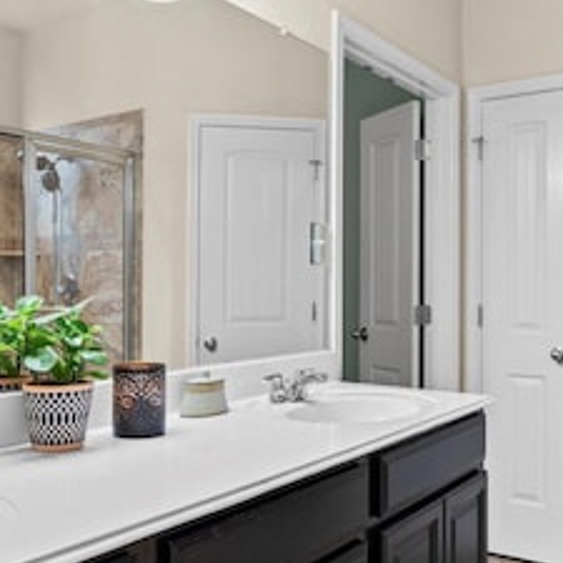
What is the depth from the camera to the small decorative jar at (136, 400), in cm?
151.6
